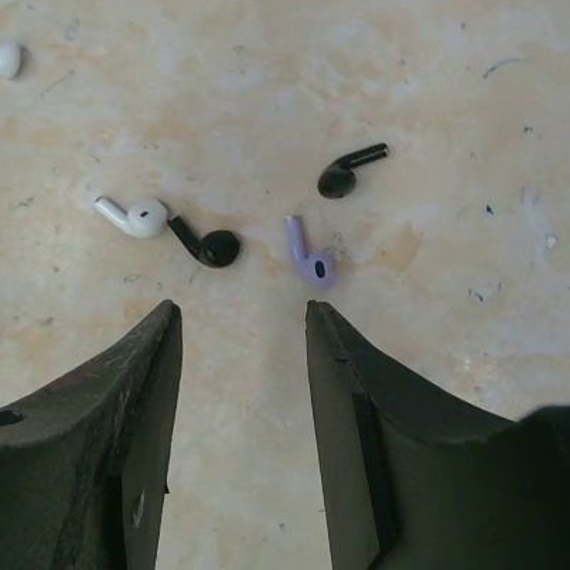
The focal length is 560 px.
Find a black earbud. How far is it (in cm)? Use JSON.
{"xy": [338, 180], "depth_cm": 21.9}
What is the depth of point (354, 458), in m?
0.081
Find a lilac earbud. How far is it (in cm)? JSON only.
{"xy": [316, 266], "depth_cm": 21.3}
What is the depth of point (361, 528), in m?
0.076
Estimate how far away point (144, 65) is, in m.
0.244
